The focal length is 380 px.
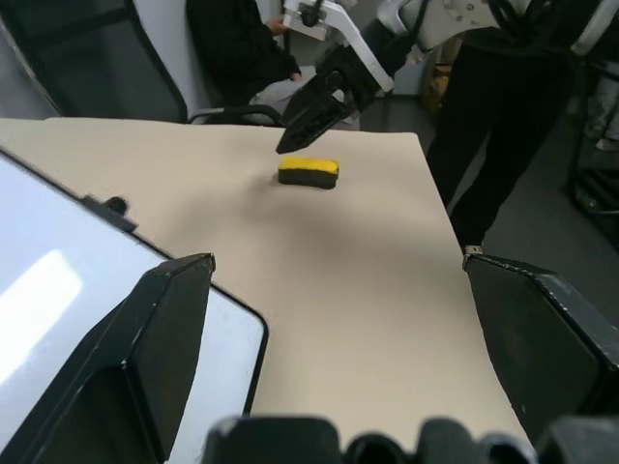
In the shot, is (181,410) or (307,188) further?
(307,188)

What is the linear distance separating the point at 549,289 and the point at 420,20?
1.011ft

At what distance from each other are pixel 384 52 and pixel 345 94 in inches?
1.84

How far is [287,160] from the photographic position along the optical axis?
475 millimetres

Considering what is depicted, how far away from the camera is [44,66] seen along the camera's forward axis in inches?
31.46

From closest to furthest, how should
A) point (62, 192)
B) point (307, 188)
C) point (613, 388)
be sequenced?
point (613, 388), point (62, 192), point (307, 188)

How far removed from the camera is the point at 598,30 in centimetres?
25.9

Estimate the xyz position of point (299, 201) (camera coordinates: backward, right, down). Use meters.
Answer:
(-0.449, -0.012, -0.039)

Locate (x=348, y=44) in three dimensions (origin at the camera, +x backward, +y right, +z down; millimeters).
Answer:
(-320, 33, -161)

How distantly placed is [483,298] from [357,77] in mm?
280

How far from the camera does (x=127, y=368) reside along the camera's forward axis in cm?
5.9

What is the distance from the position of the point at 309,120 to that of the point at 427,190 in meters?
0.19

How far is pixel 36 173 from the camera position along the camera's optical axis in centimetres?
21.6

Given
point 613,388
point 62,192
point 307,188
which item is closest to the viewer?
point 613,388

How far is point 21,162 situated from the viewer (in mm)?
215

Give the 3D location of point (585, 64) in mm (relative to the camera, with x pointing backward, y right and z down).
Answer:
(-281, 207, -128)

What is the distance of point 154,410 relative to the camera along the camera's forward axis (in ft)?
0.21

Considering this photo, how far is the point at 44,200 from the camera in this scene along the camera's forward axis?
207mm

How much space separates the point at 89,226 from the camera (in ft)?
0.70

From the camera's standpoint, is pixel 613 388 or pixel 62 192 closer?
pixel 613 388

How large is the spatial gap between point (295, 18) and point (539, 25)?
18.1cm

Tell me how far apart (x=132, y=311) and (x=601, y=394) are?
3.10 inches

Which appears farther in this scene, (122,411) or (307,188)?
(307,188)
